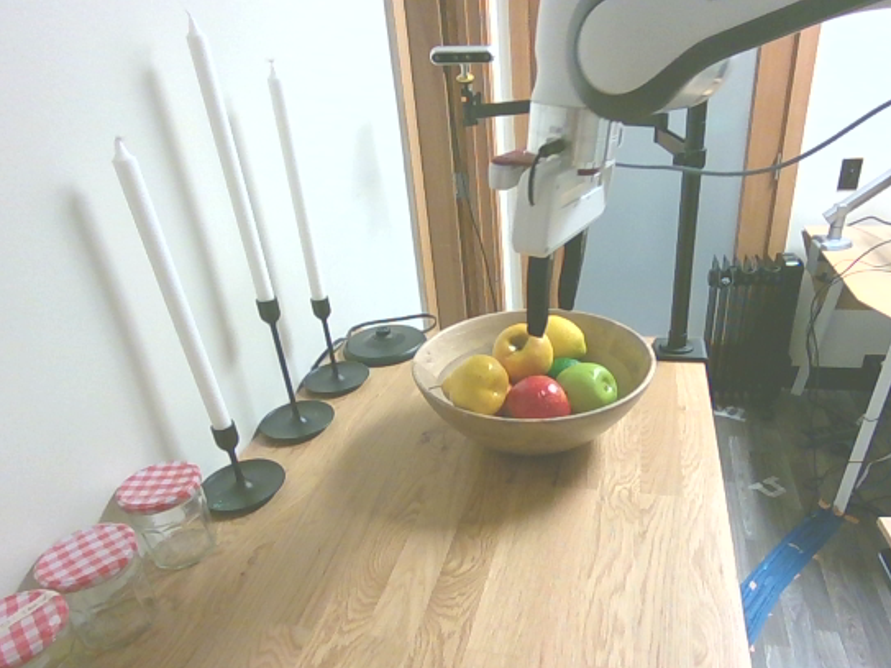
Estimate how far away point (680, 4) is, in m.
0.44
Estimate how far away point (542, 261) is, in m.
0.64
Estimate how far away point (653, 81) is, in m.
0.46
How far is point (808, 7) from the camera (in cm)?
40.9
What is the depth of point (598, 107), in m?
0.50
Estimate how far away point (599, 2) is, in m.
0.46
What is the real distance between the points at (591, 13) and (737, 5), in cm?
9.8
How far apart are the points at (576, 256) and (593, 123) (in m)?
0.17
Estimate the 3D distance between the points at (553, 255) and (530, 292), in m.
0.05
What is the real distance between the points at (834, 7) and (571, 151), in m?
0.24
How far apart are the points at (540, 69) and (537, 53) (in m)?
0.01
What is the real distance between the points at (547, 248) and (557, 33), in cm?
18.1
